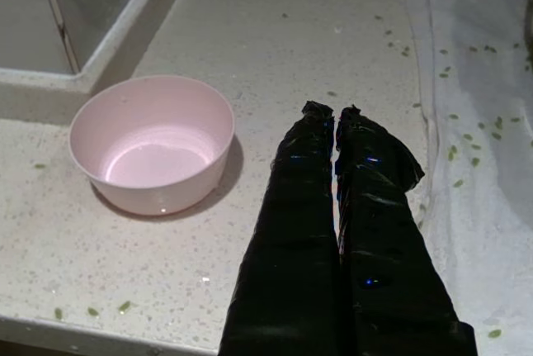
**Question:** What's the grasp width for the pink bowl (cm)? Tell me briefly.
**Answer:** The width of the pink bowl is 11.5 centimeters.

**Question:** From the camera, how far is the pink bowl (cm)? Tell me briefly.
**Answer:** The pink bowl lies at roughly 44.1 centimeters from the camera.

